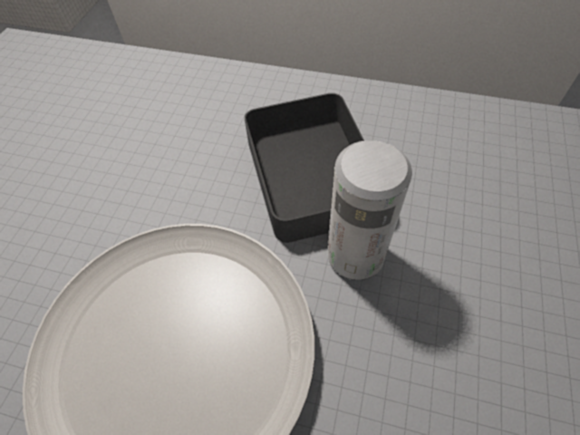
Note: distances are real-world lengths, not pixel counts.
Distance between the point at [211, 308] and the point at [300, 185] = 16.0 centimetres
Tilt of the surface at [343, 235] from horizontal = 90°
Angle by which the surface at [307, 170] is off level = 0°
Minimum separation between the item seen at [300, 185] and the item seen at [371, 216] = 0.6 centimetres
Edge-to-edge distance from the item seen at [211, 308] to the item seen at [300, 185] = 2.2 centimetres
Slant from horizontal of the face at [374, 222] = 90°
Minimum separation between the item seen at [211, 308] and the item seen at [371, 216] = 3.9 centimetres
